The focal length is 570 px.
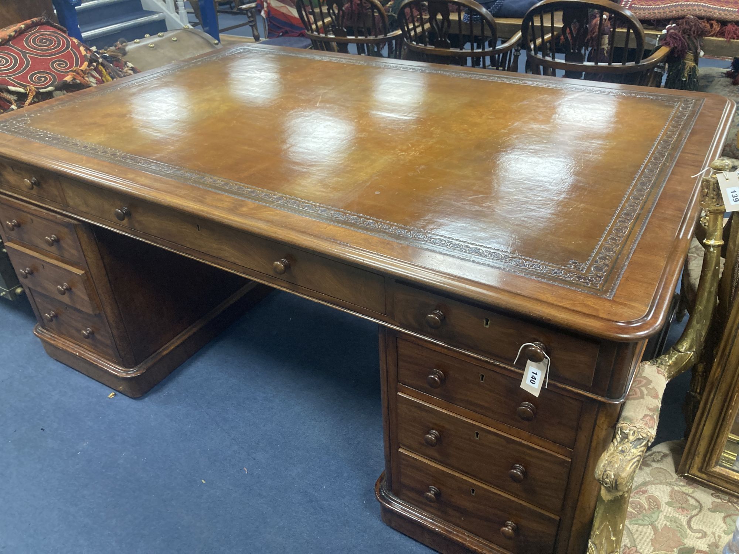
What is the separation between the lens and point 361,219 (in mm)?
1099

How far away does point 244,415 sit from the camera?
6.06 ft

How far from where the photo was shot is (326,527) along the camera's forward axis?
1.51 m

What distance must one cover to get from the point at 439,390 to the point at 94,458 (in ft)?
3.86

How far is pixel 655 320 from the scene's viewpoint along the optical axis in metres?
0.82

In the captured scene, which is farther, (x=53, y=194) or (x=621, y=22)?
(x=621, y=22)

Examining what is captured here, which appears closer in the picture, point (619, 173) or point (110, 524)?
point (619, 173)

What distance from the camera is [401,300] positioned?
1043 mm

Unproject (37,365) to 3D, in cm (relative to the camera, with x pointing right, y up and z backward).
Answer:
(-122, -33, -208)

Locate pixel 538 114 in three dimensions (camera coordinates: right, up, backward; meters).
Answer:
(0.45, 0.43, -1.52)

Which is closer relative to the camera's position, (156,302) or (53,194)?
(53,194)

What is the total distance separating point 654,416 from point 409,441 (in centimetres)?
54

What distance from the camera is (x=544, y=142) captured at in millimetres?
1354

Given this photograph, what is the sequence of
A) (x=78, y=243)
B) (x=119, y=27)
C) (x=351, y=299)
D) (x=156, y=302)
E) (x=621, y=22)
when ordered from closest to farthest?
(x=351, y=299) → (x=78, y=243) → (x=156, y=302) → (x=621, y=22) → (x=119, y=27)

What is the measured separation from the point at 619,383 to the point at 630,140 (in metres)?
0.69

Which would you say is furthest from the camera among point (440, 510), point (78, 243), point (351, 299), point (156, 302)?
point (156, 302)

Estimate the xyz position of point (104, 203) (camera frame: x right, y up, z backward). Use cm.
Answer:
(-66, 18, -142)

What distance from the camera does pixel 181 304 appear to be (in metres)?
2.01

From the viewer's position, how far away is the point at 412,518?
1.39m

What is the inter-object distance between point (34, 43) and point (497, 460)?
2230 mm

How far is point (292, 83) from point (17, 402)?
1.43 m

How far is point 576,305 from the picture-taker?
2.79ft

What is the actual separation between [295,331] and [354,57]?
1.05 metres
